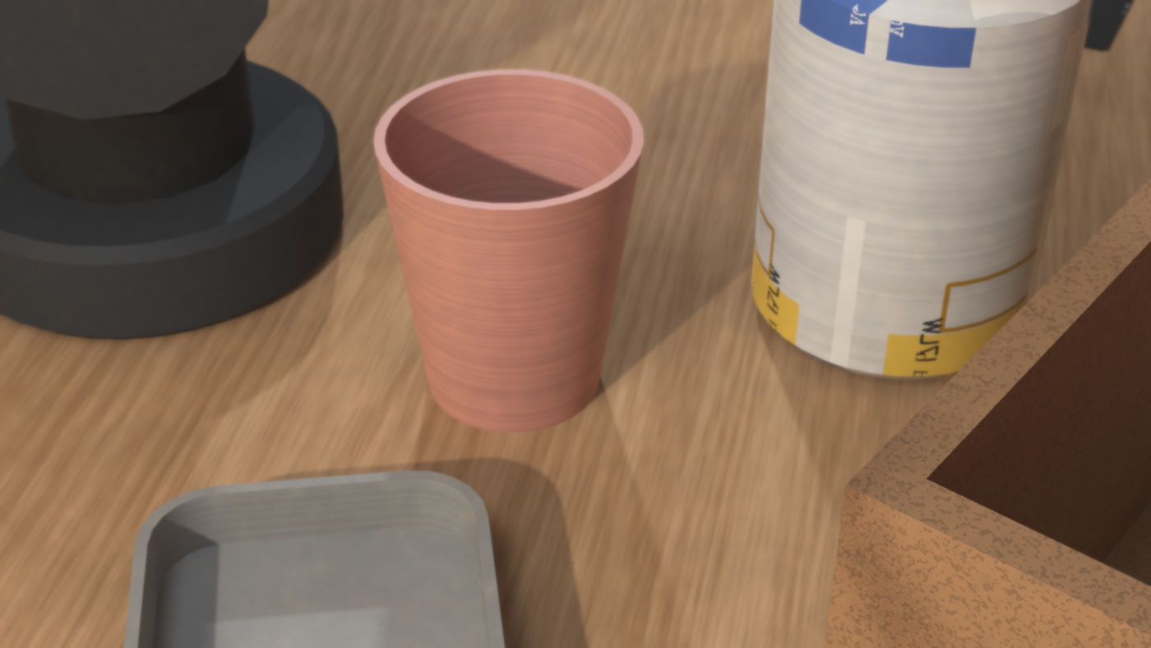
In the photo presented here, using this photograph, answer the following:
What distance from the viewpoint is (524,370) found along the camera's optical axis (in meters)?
0.492

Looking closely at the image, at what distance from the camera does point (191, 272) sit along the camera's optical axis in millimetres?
530

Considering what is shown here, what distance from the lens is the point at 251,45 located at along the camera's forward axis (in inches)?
27.34

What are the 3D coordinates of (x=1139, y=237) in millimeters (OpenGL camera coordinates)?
(121, 19, -378)

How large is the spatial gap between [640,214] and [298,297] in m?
0.121

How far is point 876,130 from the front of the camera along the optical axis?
47.5cm

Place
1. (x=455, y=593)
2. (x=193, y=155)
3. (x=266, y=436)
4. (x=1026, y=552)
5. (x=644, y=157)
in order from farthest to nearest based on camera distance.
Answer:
(x=644, y=157) → (x=193, y=155) → (x=266, y=436) → (x=455, y=593) → (x=1026, y=552)

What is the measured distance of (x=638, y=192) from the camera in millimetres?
612

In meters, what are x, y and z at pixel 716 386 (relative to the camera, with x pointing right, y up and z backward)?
(0.042, -0.019, -0.527)

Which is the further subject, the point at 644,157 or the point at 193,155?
the point at 644,157

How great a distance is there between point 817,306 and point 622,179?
0.087 metres

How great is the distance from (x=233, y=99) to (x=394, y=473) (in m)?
0.150

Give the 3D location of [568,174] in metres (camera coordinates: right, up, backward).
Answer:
(-0.002, 0.044, -0.516)

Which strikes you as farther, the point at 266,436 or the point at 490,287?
the point at 266,436

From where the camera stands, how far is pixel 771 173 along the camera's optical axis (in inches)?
20.32

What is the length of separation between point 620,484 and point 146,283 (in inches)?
6.14

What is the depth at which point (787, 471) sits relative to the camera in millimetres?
497

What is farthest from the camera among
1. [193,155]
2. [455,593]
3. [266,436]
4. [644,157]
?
[644,157]

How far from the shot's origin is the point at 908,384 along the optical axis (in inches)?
20.79

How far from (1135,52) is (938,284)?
0.803 feet

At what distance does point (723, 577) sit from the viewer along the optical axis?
464mm

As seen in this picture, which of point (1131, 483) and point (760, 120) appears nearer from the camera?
point (1131, 483)

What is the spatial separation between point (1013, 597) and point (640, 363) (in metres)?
0.242
